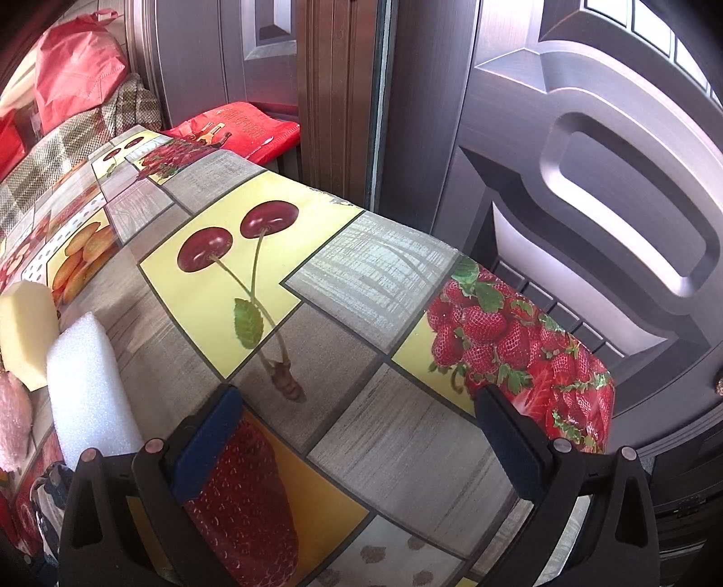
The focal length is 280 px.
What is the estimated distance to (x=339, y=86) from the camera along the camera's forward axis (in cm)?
22.7

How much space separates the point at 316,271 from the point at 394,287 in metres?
0.041

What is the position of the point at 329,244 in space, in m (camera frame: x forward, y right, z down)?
(0.152, -0.016, -0.034)

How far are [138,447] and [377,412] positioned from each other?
113mm

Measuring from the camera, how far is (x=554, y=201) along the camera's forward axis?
26.8 cm

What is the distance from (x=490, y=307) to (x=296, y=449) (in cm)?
10.9

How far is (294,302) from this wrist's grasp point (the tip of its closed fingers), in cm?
5.0

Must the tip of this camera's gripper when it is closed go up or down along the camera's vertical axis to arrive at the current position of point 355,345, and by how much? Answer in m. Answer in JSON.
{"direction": "up", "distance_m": 0.020}

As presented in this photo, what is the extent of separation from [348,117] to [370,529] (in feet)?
1.108

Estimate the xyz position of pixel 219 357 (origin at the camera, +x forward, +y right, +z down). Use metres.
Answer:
(0.116, -0.064, 0.023)

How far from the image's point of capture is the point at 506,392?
105 mm

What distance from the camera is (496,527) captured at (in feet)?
0.252

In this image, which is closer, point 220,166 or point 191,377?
point 191,377

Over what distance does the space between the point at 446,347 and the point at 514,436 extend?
0.052 m

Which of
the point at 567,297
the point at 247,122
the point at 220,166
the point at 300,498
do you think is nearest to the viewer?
the point at 300,498

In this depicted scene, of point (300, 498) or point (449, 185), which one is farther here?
point (449, 185)

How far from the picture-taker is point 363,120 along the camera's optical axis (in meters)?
0.245

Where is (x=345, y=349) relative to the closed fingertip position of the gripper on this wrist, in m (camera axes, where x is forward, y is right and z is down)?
(-0.010, -0.007, -0.018)

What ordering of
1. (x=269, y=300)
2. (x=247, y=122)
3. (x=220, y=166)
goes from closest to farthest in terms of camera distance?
(x=269, y=300)
(x=220, y=166)
(x=247, y=122)

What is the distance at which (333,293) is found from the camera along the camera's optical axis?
0.135 meters

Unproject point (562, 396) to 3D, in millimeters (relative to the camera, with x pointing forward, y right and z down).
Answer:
(104, 100, 44)

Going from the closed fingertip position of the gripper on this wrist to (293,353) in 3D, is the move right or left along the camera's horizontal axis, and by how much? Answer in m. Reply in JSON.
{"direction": "left", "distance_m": 0.030}

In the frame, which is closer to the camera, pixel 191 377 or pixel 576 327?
pixel 191 377

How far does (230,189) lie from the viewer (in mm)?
186

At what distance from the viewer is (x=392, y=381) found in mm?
111

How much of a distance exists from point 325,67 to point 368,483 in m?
0.350

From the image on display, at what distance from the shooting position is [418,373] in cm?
11.3
